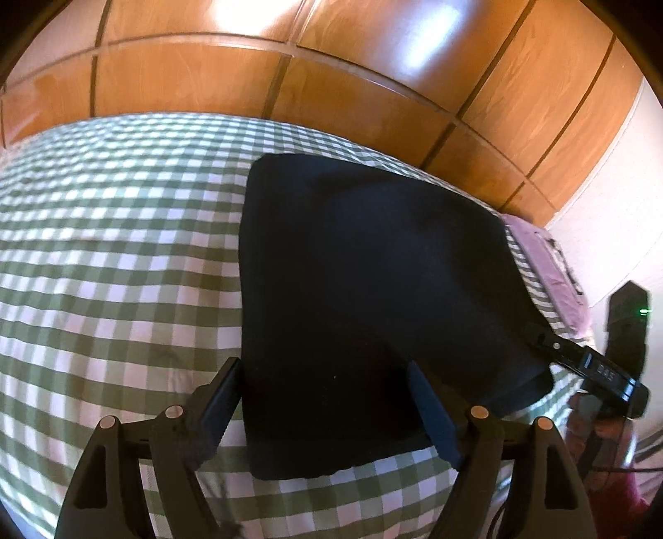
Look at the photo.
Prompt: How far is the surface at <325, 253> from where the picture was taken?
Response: 0.153 m.

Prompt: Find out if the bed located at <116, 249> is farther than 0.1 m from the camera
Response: Yes.

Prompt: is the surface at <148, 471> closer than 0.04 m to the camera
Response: No.

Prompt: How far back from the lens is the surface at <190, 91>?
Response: Roughly 0.318 m.

